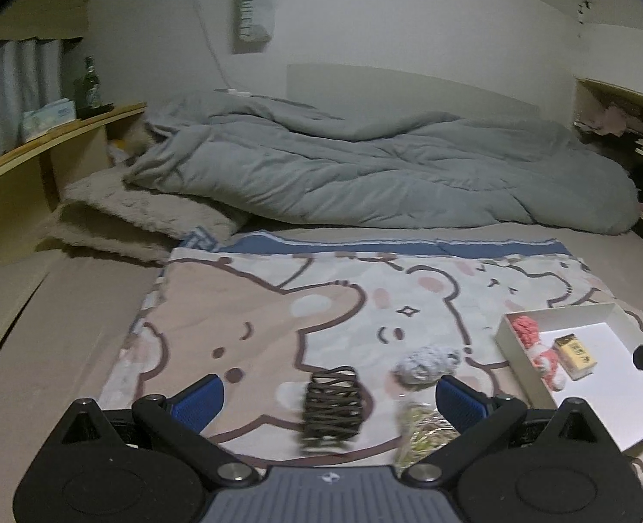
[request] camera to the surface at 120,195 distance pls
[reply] about 58.5 cm
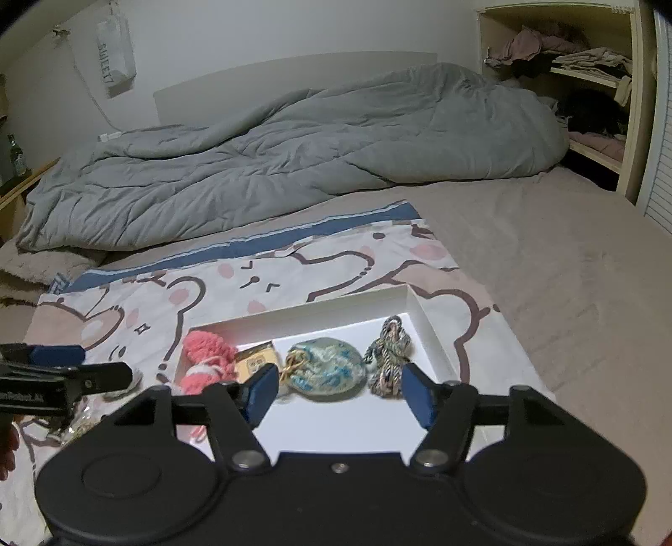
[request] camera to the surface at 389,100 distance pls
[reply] about 89.1 cm
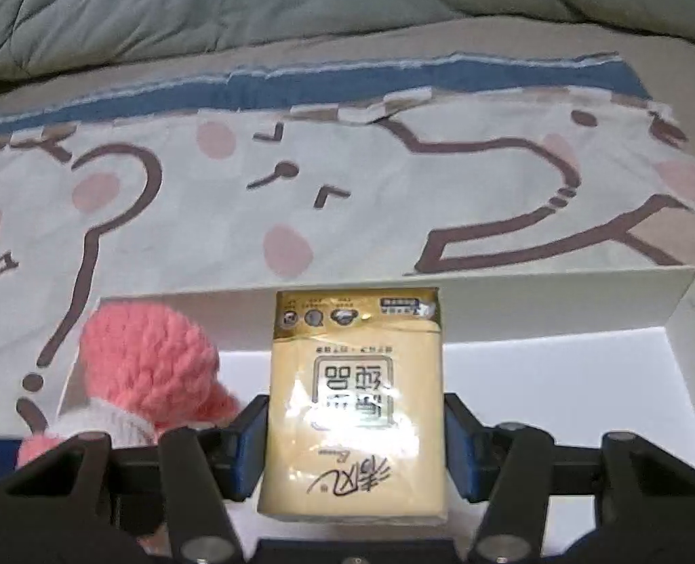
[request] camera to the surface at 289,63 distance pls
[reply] about 47.9 cm
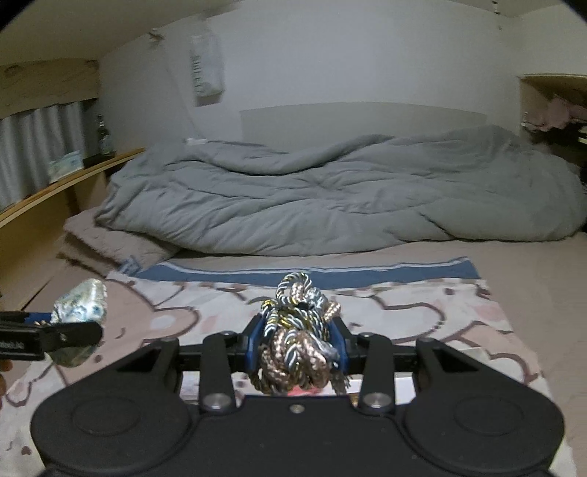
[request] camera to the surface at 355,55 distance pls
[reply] about 92.5 cm
